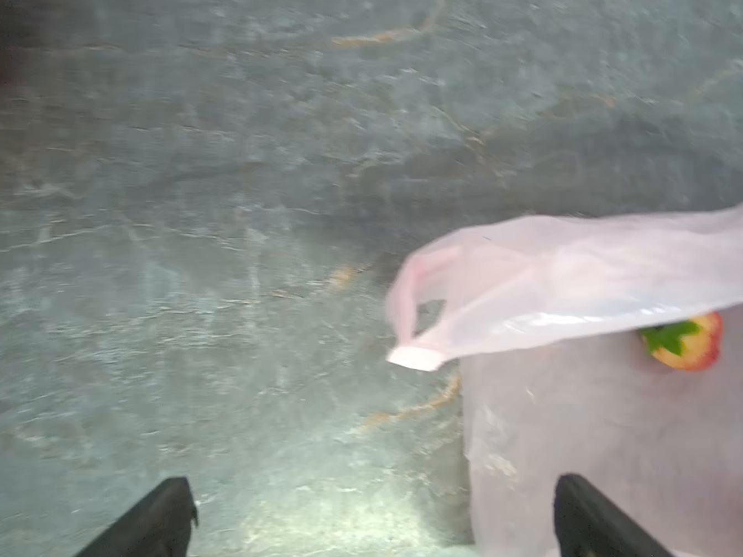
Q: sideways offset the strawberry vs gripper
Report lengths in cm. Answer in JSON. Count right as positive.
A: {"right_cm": 23.4}
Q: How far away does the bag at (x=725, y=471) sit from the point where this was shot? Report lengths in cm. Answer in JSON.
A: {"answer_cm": 30.9}
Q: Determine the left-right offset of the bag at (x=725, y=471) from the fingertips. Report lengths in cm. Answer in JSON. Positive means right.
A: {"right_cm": 30.3}
